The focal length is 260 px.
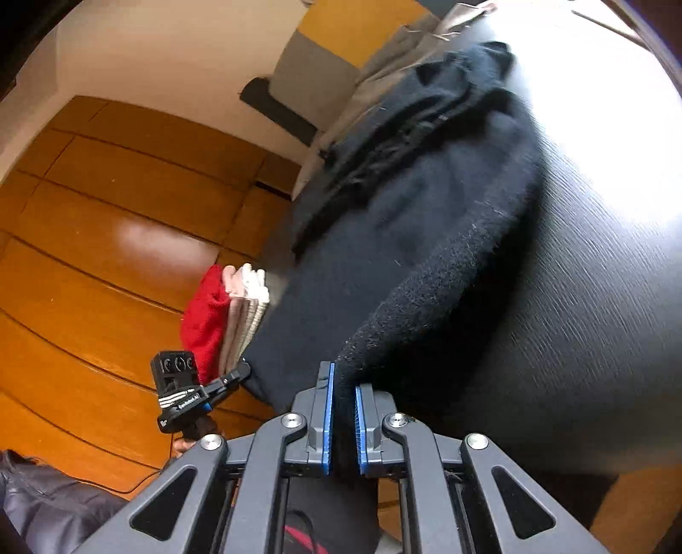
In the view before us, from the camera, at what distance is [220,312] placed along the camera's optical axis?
1.775 ft

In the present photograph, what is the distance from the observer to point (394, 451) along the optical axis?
0.075 m

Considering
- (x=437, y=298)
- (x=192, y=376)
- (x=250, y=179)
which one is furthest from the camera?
(x=250, y=179)

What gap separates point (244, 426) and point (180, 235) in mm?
962

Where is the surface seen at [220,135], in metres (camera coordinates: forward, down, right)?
(1.311, -1.036, -0.753)

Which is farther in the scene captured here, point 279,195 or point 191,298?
point 279,195

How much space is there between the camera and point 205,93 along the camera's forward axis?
3.359 feet

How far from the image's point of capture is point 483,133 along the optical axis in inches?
6.07

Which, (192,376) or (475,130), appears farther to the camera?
(192,376)

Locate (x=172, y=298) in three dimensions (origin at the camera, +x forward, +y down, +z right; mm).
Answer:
(1029, -5, -758)

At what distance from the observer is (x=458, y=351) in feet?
0.433

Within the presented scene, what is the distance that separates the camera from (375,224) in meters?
0.249

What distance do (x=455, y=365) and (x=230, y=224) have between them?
1.355 metres

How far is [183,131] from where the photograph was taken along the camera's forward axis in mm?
1168

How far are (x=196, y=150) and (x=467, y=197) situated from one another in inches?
63.82

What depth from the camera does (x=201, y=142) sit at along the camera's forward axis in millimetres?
1234

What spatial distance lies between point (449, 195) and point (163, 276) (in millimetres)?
1234

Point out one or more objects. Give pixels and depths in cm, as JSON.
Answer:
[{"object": "sweater", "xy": [405, 239], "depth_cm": 20.6}]
